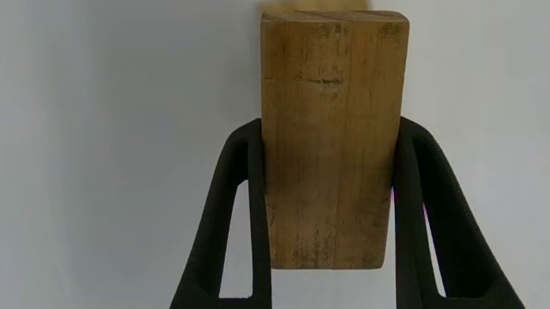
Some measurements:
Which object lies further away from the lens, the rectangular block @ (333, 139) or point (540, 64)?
point (540, 64)

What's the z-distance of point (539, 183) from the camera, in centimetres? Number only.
22.7

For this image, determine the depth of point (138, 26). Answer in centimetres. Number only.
19.5

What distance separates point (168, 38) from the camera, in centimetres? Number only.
19.7

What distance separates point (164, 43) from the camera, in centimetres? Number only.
19.8

